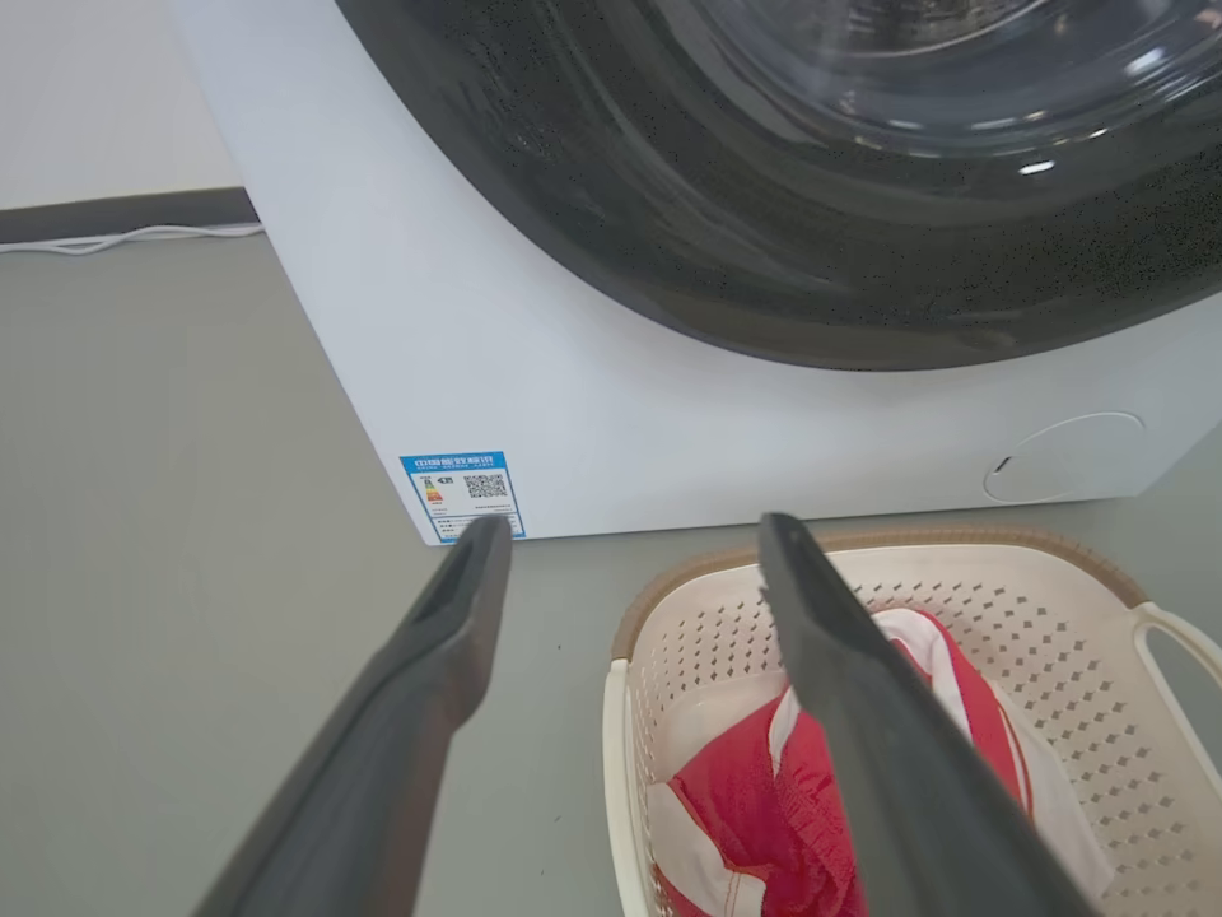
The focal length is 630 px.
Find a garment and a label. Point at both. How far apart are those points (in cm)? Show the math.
Garment: pixel (744, 817), depth ≈ 34.1 cm
Label: pixel (461, 482), depth ≈ 43.3 cm
Difference in the image plane ≈ 25.4 cm
Depth difference = 43.3 − 34.1 = 9.2 cm
Straight-line distance = √(difference in the image plane² + depth difference²) = √(25.4² + 9.2²) = 27.0 cm
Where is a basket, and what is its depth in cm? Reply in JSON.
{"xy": [1049, 619], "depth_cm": 36.6}
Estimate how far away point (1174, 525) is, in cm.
52.4
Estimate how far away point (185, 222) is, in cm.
85.8
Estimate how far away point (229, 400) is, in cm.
63.3
